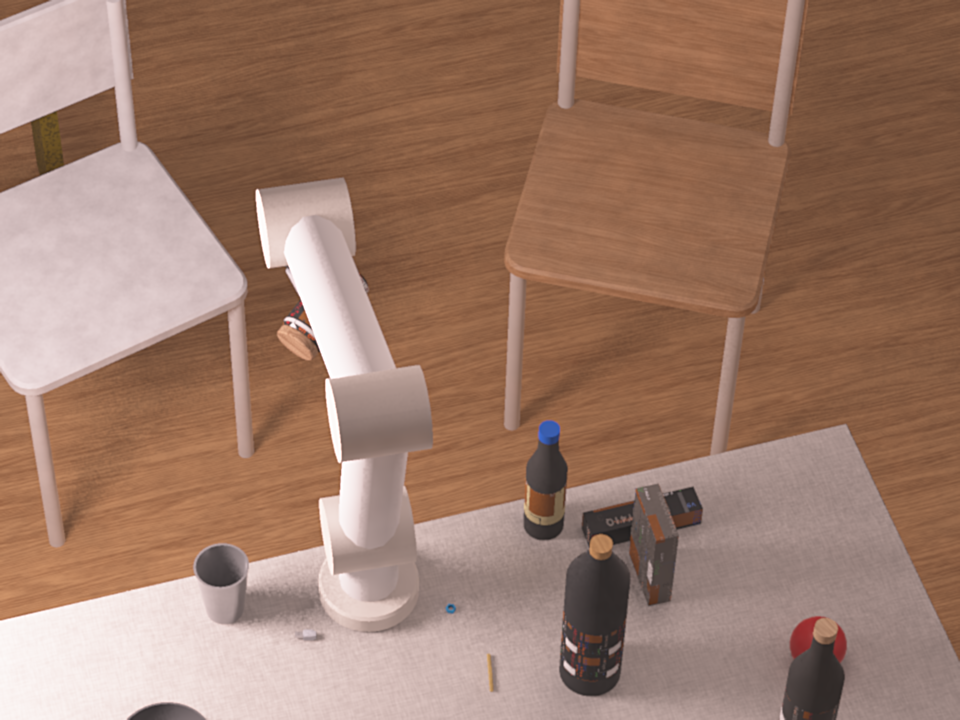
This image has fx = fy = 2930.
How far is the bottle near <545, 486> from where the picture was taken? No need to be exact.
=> 4.2 meters
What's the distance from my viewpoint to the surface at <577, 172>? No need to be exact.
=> 5.1 meters
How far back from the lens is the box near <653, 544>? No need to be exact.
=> 4.1 meters
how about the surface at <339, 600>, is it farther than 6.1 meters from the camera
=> no
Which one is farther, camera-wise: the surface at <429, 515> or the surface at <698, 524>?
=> the surface at <429, 515>
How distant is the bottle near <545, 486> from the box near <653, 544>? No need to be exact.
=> 0.2 meters
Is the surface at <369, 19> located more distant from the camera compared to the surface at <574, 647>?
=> yes
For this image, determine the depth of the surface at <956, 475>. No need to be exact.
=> 5.3 meters
